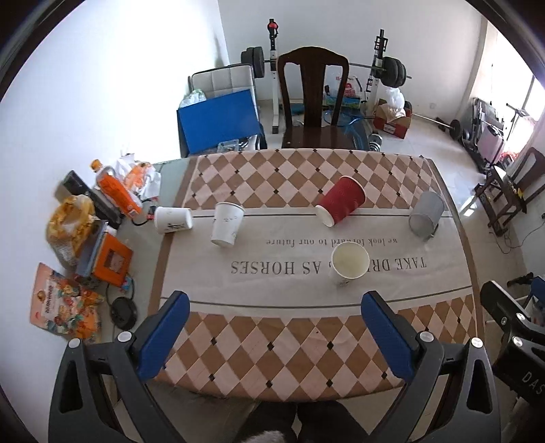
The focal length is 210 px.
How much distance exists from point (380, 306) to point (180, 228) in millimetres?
507

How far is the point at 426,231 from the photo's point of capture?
0.429m

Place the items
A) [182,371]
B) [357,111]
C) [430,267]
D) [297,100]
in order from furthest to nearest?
[297,100]
[357,111]
[430,267]
[182,371]

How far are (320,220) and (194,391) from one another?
1.631 ft

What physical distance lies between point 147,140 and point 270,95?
1.797m

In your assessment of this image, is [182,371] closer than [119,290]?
Yes

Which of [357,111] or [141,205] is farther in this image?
[357,111]

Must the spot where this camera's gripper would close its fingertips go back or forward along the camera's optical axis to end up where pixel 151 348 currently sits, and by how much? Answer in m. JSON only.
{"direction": "back", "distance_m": 0.065}

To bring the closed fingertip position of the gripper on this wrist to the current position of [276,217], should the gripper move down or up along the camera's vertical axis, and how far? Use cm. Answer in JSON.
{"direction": "up", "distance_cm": 6.9}

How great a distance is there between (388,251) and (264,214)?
325mm

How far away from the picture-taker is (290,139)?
1.173m

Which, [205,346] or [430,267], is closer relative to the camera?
[205,346]

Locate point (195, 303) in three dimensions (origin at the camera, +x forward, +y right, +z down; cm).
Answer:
(42.6, -17.5, 16.2)

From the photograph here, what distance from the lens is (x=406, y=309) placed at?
37.9 cm

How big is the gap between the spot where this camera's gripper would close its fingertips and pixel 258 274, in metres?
0.329

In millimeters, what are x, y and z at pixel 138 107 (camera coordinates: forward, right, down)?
(617, -561, -508)

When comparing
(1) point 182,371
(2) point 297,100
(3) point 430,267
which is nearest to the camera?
(1) point 182,371

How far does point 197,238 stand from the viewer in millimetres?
508

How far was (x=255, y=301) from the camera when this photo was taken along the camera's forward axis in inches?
16.63

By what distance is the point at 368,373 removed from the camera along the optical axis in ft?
1.063

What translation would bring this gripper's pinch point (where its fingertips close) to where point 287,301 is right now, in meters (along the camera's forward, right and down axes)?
(0.287, 0.028, 0.112)

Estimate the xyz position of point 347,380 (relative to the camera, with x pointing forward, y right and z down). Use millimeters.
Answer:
(323, 149, 301)

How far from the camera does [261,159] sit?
0.625m

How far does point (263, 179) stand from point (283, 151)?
0.132 m

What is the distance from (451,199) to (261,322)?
700 mm

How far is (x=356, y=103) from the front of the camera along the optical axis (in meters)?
1.612

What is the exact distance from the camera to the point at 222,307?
1.377 ft
